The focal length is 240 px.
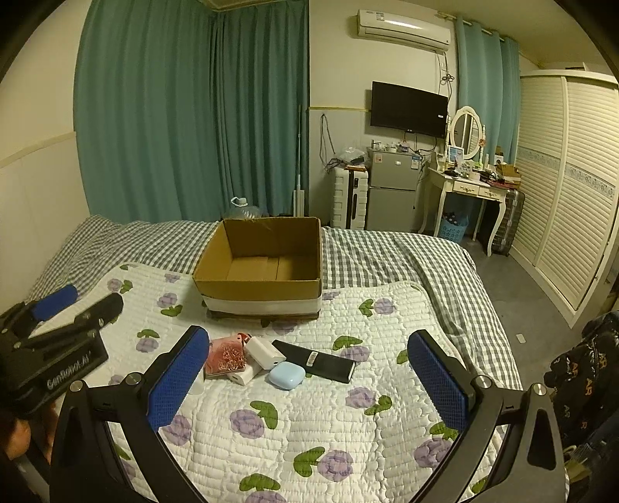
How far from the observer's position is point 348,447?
223 mm

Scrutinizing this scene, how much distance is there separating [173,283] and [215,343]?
8.41 inches

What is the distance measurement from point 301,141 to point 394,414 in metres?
2.188

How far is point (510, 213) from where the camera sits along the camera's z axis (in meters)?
1.588

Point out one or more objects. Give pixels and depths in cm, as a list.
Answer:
- quilted bed [348, 418]: 26.2 cm
- cardboard box [263, 286]: 36.4 cm
- red floral case [226, 356]: 33.4 cm

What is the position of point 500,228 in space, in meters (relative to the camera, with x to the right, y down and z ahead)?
(1.810, -0.295, 1.709)

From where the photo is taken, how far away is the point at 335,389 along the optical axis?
12.19 inches

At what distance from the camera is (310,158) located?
6.805 ft

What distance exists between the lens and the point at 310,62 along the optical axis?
5.210 feet

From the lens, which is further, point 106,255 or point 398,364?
point 106,255

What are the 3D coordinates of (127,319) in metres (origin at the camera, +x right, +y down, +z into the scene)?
(-0.371, 0.124, 0.375)

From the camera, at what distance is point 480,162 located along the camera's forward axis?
1690 millimetres

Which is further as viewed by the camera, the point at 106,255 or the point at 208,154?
the point at 208,154

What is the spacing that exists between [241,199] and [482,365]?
1.719 m

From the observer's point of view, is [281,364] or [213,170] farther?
[213,170]

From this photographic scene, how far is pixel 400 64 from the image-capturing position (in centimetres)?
146.7

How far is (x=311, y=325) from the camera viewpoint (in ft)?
1.386

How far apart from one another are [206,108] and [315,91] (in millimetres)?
994
